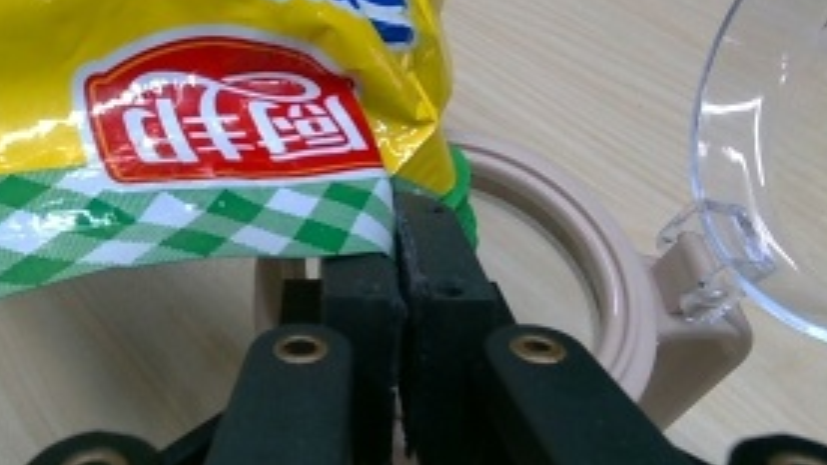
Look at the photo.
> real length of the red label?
approx. 3.9 cm
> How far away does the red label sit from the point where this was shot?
approx. 9.4 cm
